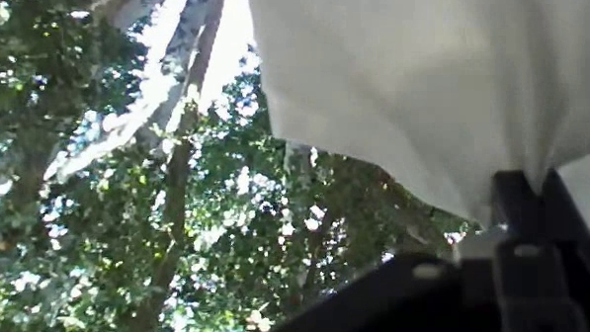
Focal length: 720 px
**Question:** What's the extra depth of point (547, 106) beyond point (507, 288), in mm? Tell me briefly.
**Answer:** Around 45 millimetres, I think.

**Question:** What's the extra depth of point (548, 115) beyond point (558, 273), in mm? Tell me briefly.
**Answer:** Around 41 millimetres, I think.

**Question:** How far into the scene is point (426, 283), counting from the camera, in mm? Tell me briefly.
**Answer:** About 115 millimetres.

